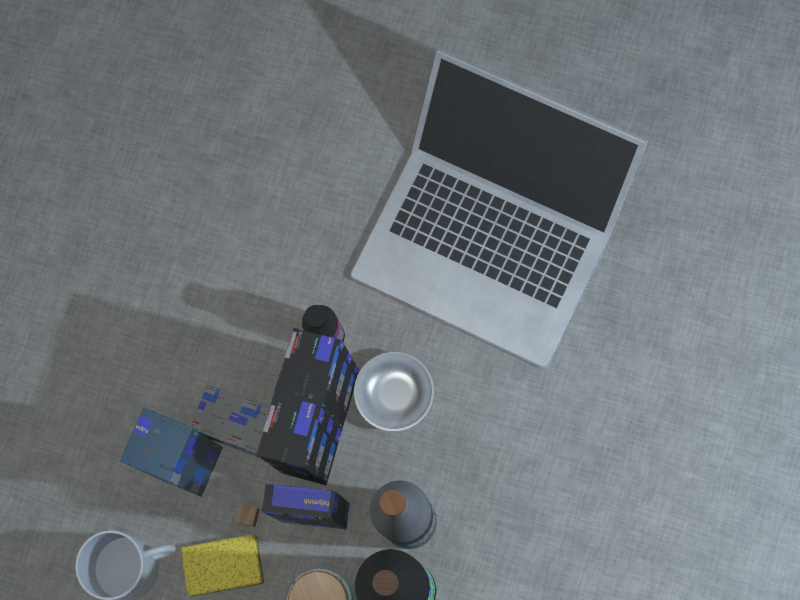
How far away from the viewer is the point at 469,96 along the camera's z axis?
2213mm

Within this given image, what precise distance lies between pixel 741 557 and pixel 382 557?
530mm

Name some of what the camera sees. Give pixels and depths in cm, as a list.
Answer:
- mug (119, 565): 224.1 cm
- bowl (394, 391): 226.3 cm

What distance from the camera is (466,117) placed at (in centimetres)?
224.0

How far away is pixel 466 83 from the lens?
7.218ft

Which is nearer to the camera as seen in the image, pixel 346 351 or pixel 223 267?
pixel 346 351

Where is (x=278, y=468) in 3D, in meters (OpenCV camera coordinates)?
(-0.163, 0.227, 2.169)

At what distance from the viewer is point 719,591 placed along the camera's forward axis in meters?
2.176

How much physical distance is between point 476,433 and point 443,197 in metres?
0.341

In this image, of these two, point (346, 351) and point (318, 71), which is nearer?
point (346, 351)

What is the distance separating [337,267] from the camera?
2.311 m

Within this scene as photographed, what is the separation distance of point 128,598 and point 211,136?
0.676 m

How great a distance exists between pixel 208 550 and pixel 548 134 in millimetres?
735

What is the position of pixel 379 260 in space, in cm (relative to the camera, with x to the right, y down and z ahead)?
(-2.9, -5.6, 229.6)

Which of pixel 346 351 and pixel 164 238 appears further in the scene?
pixel 164 238

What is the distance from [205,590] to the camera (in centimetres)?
220.3

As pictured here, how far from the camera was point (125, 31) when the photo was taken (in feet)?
7.912

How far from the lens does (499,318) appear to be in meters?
2.265
